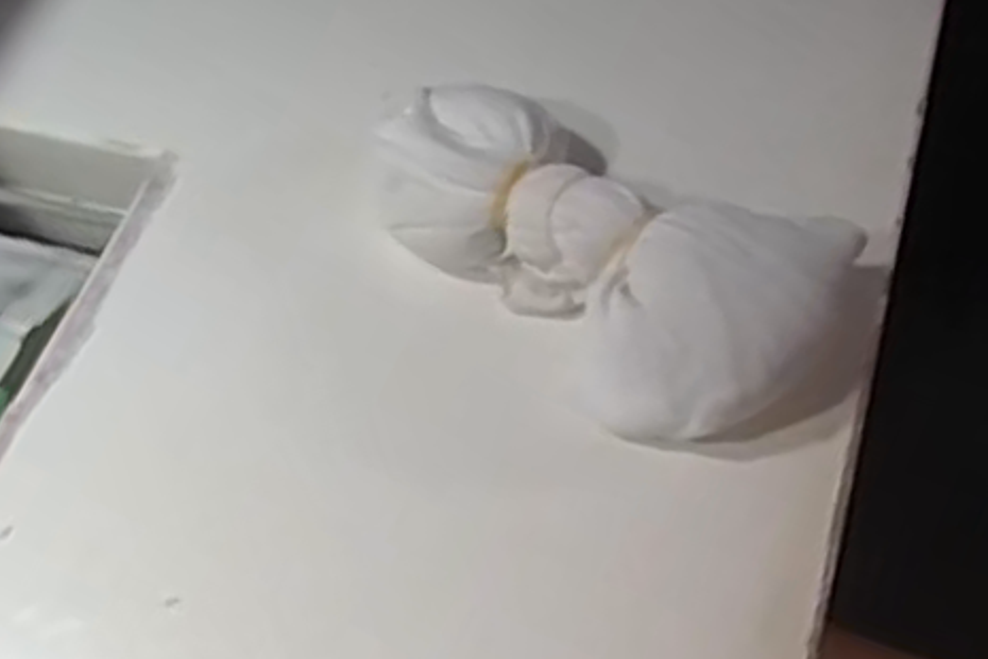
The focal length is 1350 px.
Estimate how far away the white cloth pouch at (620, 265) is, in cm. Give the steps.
Edge pixels: (375, 166), (839, 348)
Actual span ≈ 15.9 cm
Span in the image = √((839 − 375)² + (348 − 166)²) = 498 px
Distance from the camera = focal length × actual span ÷ span in the image = 1350 × 15.9 ÷ 498 = 43.1 cm
